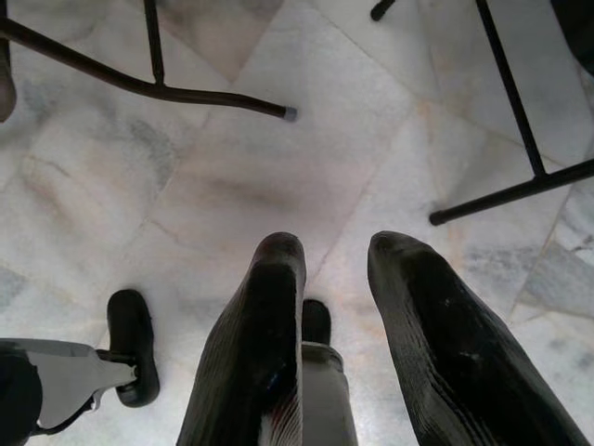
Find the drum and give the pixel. I don't see the drum anywhere in the frame.
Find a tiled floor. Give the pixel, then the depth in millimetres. [279, 167], 678 mm
